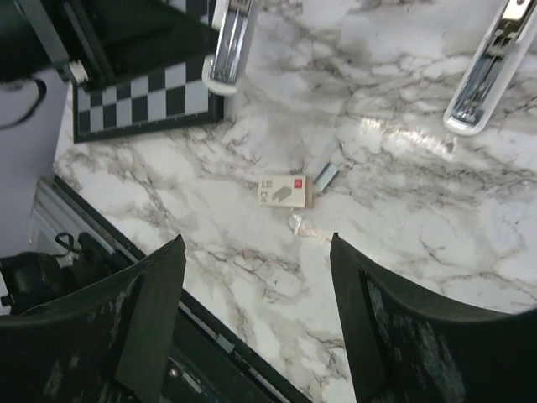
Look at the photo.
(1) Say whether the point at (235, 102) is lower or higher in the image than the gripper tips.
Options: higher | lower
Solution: higher
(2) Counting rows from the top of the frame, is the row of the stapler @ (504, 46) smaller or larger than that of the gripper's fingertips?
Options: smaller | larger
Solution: smaller
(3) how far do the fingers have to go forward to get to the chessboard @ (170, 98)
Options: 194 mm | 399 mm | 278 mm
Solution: 278 mm
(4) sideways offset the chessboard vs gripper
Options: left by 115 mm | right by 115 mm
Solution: left by 115 mm
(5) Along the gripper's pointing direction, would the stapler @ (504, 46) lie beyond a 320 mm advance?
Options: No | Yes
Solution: No
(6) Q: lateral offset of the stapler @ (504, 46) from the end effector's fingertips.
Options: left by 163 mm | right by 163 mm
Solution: right by 163 mm
